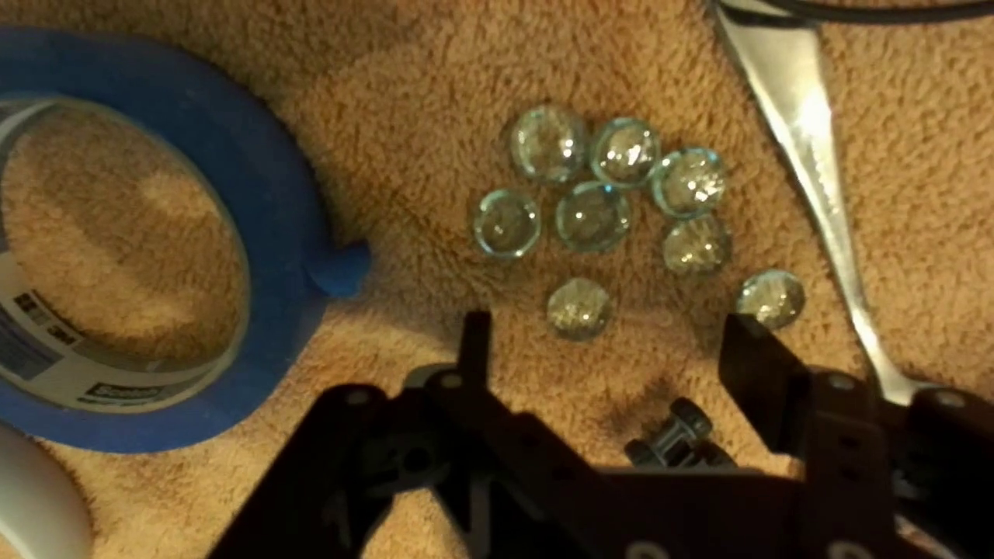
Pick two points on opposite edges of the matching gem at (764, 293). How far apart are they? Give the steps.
True size ≈ 1.9 cm
Opposite edges: (744, 283), (801, 311)
Size in the image = sqrt((801 - 744)^2 + (311 - 283)^2) = 64 px
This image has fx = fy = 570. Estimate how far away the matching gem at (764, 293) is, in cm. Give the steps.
Depth = focal length * true size / size in the image = 570 * 1.9 / 64 = 16.9 cm
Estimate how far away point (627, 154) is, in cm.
14.6
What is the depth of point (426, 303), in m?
0.162
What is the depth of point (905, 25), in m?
0.130
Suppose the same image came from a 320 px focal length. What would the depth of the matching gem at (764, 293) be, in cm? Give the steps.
Depth = focal length * true size / size in the image = 320 * 1.9 / 64 = 9.5 cm
